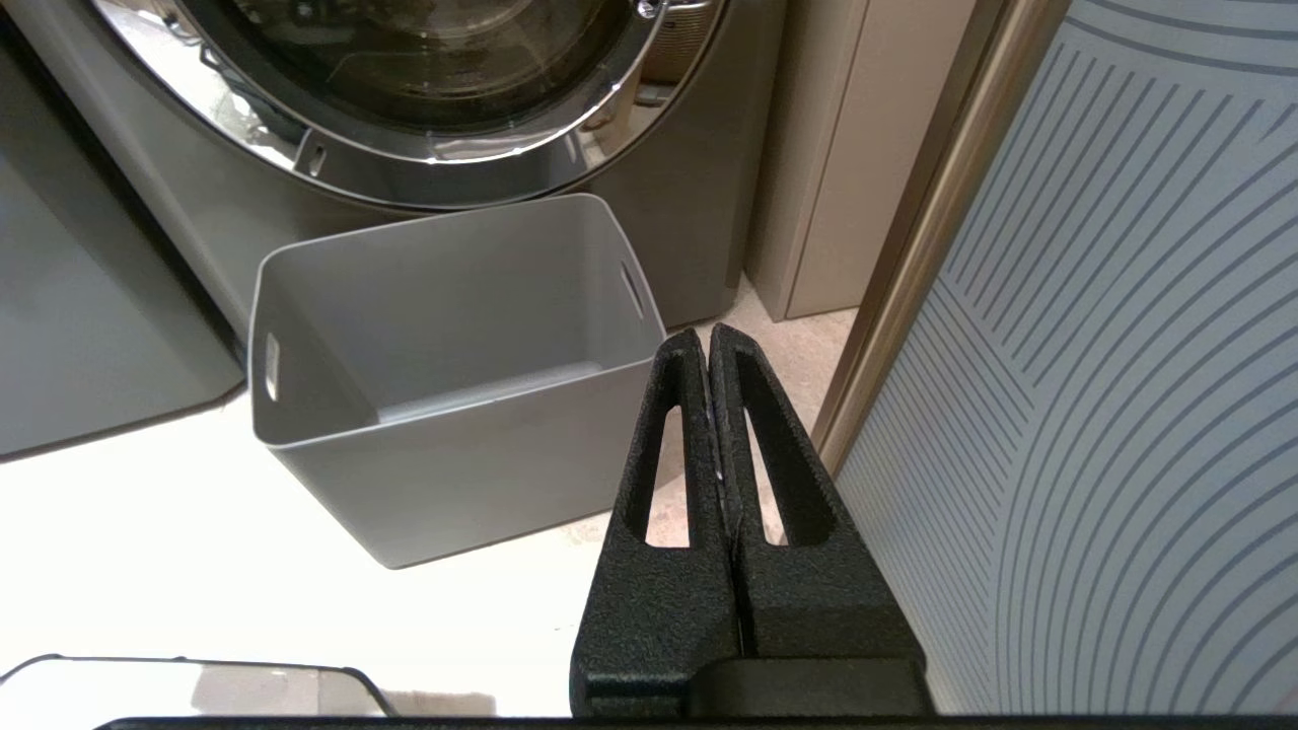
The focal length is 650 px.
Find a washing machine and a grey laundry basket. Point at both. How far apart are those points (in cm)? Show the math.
Washing machine: at (299, 120), depth ≈ 57.9 cm
Grey laundry basket: at (457, 336), depth ≈ 81.6 cm
Offset across the image ≈ 19.6 cm
Depth offset = 81.6 - 57.9 = 23.7 cm
Distance = √(offset across the image² + depth offset²) = √(19.6² + 23.7²) = 30.8 cm
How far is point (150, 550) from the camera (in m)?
0.759
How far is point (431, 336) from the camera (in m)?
0.804
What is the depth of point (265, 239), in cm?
68.9
